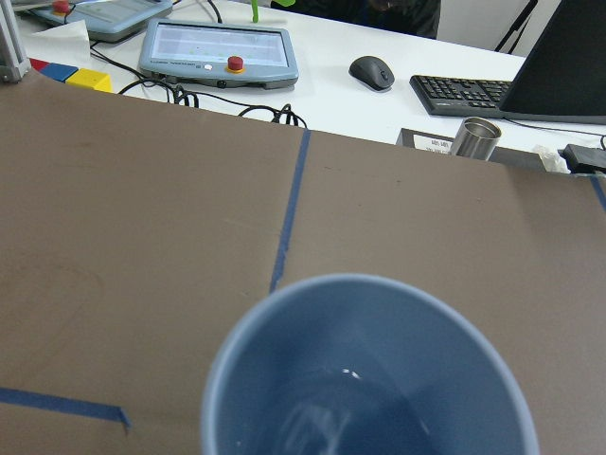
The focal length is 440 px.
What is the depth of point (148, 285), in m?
0.380
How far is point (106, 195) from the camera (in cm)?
44.7
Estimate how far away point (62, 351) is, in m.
0.328
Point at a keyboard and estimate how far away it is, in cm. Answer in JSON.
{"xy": [451, 97], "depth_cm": 89.3}
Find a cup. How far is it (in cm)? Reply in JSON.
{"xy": [476, 137], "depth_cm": 60.6}
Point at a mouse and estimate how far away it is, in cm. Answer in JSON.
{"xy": [366, 68], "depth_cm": 91.4}
